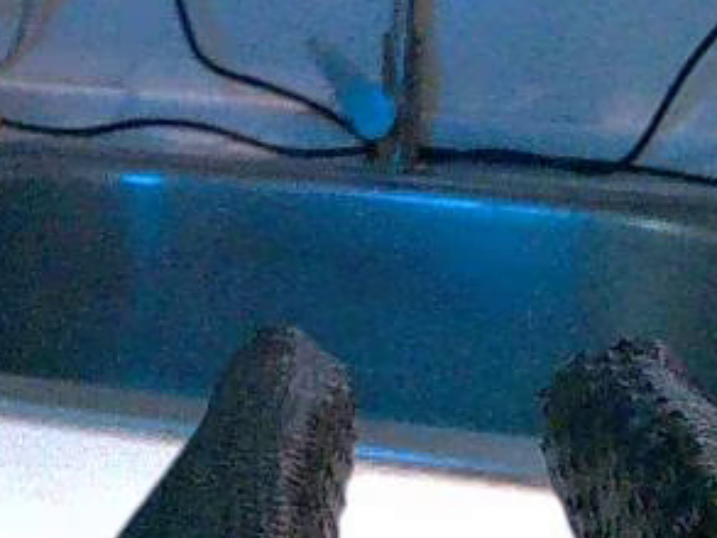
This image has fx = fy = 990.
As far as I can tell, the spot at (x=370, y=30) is 65 cm from the camera.
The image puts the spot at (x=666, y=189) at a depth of 59 cm.
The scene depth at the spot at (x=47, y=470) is 20 cm.
